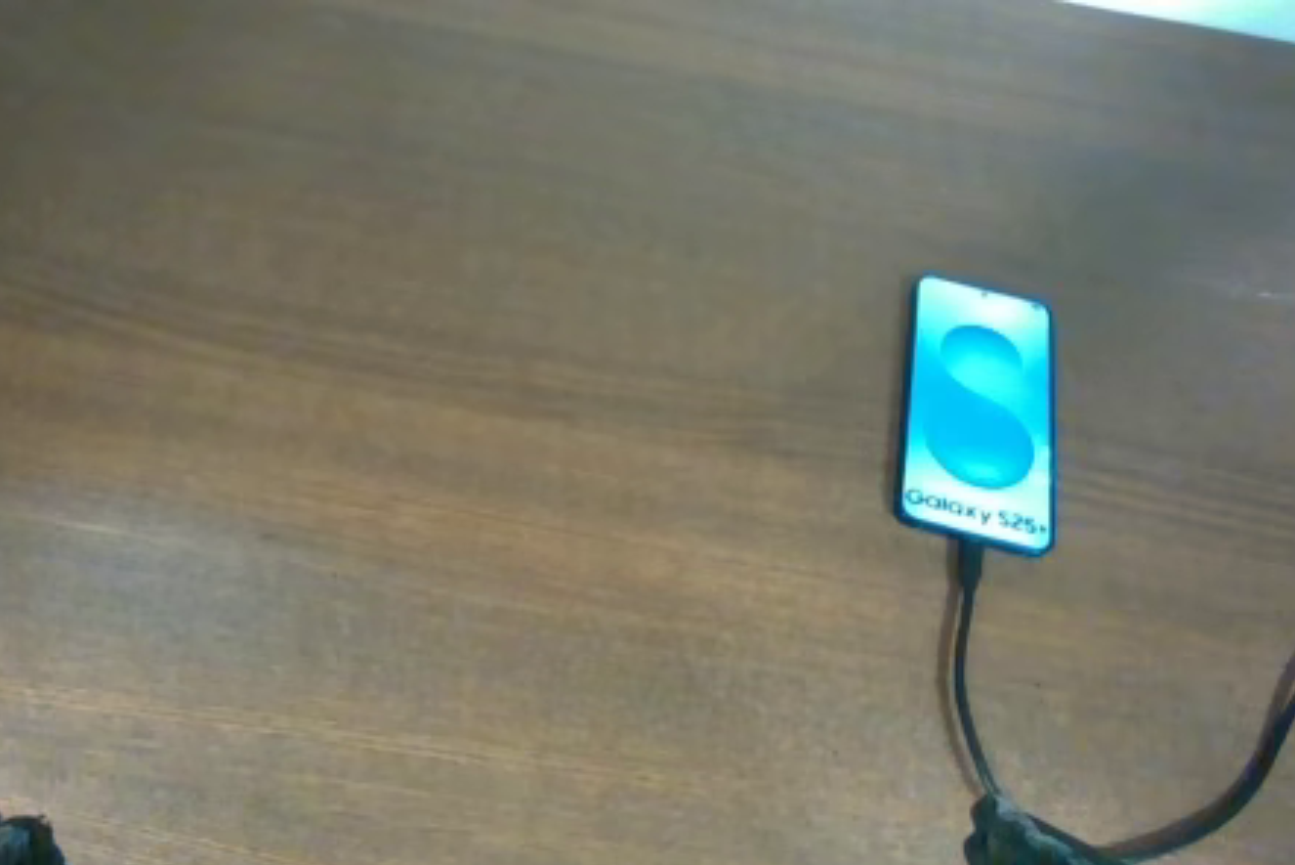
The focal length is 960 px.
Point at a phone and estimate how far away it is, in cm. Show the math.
Pixel: (977, 494)
Edge pixels: (906, 410), (1053, 421)
Span in pixels = √((1053 - 906)² + (421 - 410)²) = 147 px
Real span ≈ 7.7 cm
Distance = focal length × real span / span in pixels = 960 × 7.7 / 147 = 50.3 cm
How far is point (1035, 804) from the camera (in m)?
0.401
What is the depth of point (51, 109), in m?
0.517
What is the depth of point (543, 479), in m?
0.446
